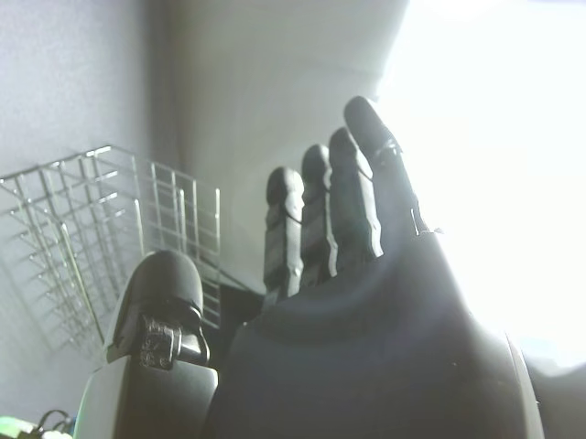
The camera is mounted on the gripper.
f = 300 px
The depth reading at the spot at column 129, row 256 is 0.435 metres.
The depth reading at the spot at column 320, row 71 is 0.388 metres.
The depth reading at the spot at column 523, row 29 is 0.316 metres.
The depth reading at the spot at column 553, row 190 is 0.413 metres.
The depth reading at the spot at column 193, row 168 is 0.507 metres.
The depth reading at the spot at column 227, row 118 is 0.446 metres.
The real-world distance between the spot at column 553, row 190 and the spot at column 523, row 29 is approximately 0.219 metres.
